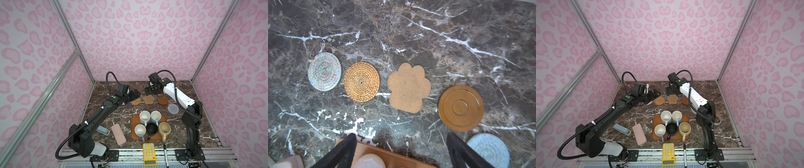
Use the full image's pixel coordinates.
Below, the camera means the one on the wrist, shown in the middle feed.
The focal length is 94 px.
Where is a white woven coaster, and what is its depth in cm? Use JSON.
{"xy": [324, 71], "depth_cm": 27.6}
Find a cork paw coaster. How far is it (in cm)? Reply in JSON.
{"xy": [409, 87], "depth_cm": 25.3}
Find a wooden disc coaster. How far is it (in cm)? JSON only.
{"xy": [460, 108], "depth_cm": 23.9}
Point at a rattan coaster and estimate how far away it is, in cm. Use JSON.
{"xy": [361, 82], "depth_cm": 26.8}
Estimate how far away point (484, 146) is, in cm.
23.4
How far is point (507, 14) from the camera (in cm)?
23.9
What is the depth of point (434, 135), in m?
0.252
